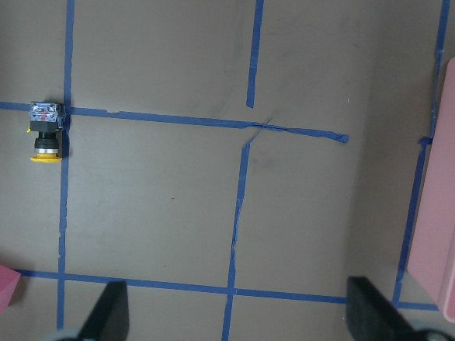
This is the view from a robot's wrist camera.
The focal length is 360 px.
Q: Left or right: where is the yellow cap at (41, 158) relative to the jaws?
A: left
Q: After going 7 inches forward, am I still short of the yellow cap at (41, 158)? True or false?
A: true
